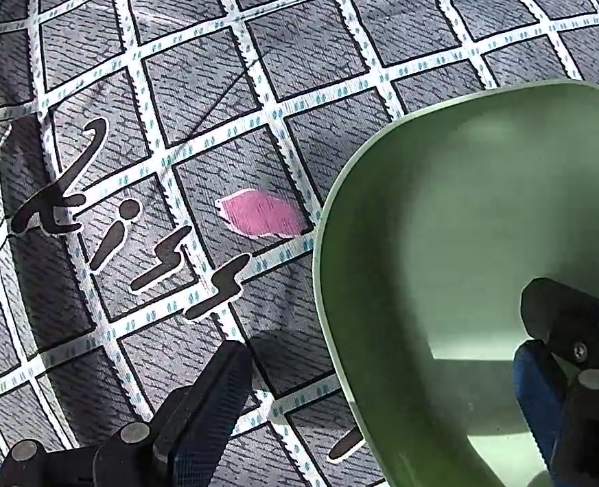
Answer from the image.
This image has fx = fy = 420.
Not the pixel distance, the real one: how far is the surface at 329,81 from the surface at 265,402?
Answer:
Approximately 4.5 in.
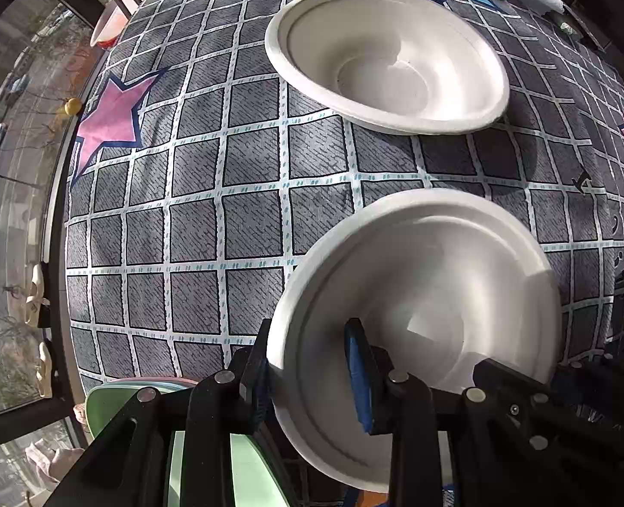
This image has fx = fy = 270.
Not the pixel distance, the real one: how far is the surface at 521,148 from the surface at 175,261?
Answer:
Approximately 11.7 in.
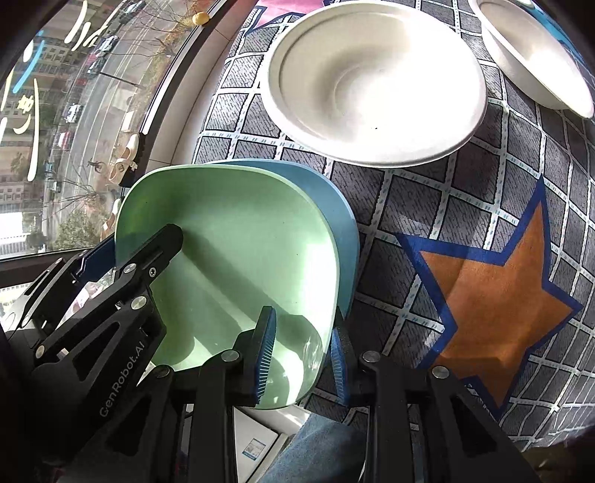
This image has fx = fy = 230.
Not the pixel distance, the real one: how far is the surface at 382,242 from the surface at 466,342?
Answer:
Approximately 3.8 in.
